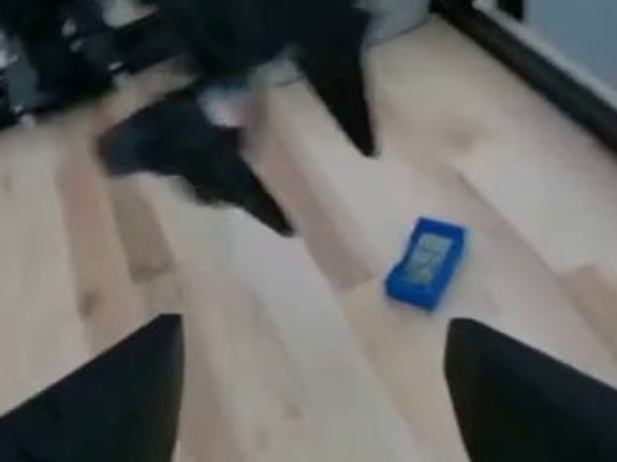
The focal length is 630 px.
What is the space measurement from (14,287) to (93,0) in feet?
1.09

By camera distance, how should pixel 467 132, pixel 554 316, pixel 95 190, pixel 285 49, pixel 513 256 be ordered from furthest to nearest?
pixel 95 190 > pixel 467 132 > pixel 513 256 > pixel 554 316 > pixel 285 49

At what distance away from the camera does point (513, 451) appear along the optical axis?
0.280 feet

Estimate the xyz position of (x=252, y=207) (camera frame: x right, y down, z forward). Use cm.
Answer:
(-2.9, -1.2, 31.5)

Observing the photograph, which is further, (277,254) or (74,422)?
(277,254)

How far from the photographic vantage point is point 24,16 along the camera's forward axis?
0.59 meters

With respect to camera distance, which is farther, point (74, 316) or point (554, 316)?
point (74, 316)

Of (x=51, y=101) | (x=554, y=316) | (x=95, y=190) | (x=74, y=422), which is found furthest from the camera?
(x=51, y=101)

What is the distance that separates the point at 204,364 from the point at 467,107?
0.30 meters

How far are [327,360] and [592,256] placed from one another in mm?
182

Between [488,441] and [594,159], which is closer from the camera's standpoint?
[488,441]

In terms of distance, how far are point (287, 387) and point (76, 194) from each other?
0.29 metres

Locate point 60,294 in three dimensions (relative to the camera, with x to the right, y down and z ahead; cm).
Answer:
(-19.5, 5.0, 47.8)

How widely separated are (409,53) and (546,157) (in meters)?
0.18

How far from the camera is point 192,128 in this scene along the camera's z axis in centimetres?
27.0

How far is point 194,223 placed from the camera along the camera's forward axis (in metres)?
0.50

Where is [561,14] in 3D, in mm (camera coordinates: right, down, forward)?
(827, -710, 2130)

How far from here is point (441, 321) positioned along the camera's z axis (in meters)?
0.40

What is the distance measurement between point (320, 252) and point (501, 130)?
0.18 m

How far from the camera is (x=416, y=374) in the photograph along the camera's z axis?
1.254ft

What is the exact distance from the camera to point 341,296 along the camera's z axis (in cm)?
42.9

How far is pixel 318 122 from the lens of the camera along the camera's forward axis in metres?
0.55

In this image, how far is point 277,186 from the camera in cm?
51.1
